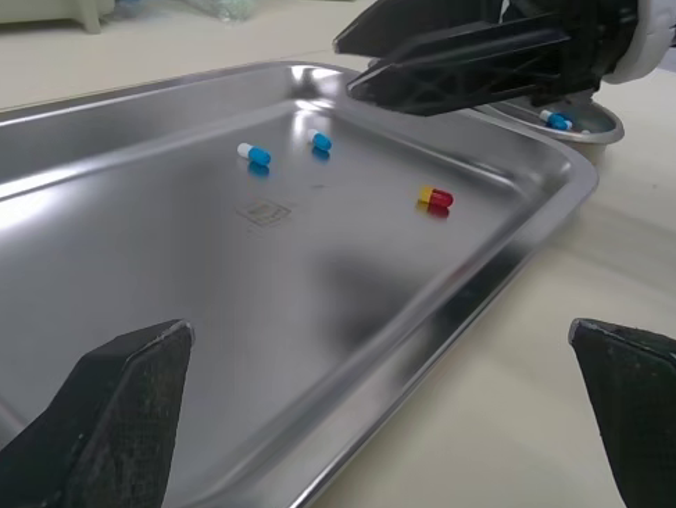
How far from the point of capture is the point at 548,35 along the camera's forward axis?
0.623ft

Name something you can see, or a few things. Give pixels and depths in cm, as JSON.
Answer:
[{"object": "red-yellow capsule", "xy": [435, 197], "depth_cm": 26.5}]

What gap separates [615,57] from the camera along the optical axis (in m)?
0.200

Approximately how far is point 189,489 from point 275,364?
0.155 ft

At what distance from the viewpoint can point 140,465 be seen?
7.4 cm

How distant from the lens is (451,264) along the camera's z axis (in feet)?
0.743

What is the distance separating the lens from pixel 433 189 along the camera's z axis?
26.8 cm

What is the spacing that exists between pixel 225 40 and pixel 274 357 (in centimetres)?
36.9

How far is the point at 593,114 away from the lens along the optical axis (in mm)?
374

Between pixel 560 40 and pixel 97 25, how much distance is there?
0.361 metres

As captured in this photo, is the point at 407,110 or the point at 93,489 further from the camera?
the point at 407,110

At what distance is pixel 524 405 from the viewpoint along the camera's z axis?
16.6 centimetres

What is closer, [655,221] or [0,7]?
[655,221]

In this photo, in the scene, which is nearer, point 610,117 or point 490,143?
point 490,143

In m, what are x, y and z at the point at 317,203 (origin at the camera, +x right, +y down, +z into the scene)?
(-0.010, -0.023, 0.255)

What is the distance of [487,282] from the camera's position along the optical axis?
175 millimetres

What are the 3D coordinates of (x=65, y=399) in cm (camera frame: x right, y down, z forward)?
(-3.4, 1.8, 6.8)

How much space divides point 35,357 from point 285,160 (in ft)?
0.546
